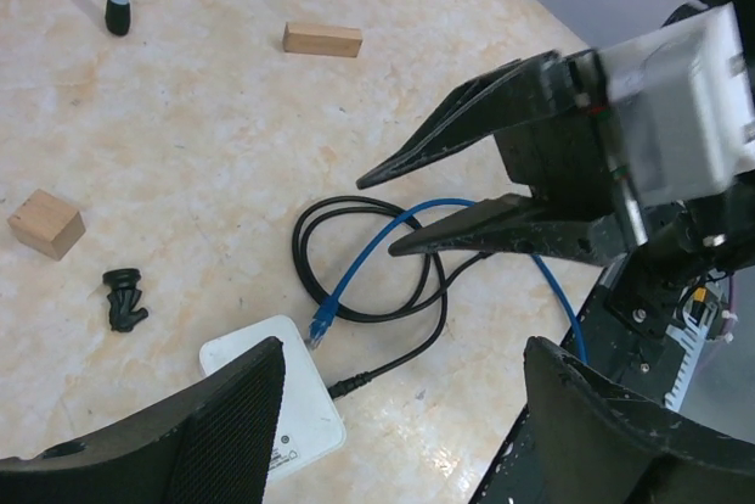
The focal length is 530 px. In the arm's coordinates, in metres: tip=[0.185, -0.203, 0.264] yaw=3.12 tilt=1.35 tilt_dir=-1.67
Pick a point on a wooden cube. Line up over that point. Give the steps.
Wooden cube: at (46, 227)
Spot straight below the gripper: (289, 462)
Offset right in the image ≈ -0.173 m
Offset up in the image ≈ 0.134 m
Image right, in the arm's axes = (cos(yaw), sin(yaw)) = (cos(3.12), sin(3.12)) = (-1.000, 0.022)
Image up, in the arm's axes = (-sin(yaw), cos(yaw)) = (-0.022, -1.000)
Move = offset right × image right + offset up × image up = -0.173 × (-1.000, 0.022) + 0.134 × (-0.022, -1.000) = (0.170, -0.138) m
Goal = tip + move = (0.185, -0.203) + (0.170, -0.138) = (0.355, -0.341) m
Distance to move = √(0.170² + (-0.138)²) = 0.219 m
Lined up before the move (within 0.02 m)? 0.219 ≥ 0.02, so no
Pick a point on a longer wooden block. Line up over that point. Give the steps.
Longer wooden block: at (315, 39)
Spot straight below the gripper: (289, 462)
Offset right in the image ≈ -0.017 m (measured parallel to the ground, though from here the point appears right of the landing spot)
Offset up in the image ≈ 0.390 m
Image right, in the arm's axes = (cos(yaw), sin(yaw)) = (cos(3.12), sin(3.12)) = (-1.000, 0.022)
Image up, in the arm's axes = (-sin(yaw), cos(yaw)) = (-0.022, -1.000)
Move = offset right × image right + offset up × image up = -0.017 × (-1.000, 0.022) + 0.390 × (-0.022, -1.000) = (0.008, -0.390) m
Goal = tip + move = (0.185, -0.203) + (0.008, -0.390) = (0.193, -0.593) m
Distance to move = √(0.008² + (-0.390)²) = 0.390 m
Lined up before the move (within 0.02 m)? 0.390 ≥ 0.02, so no
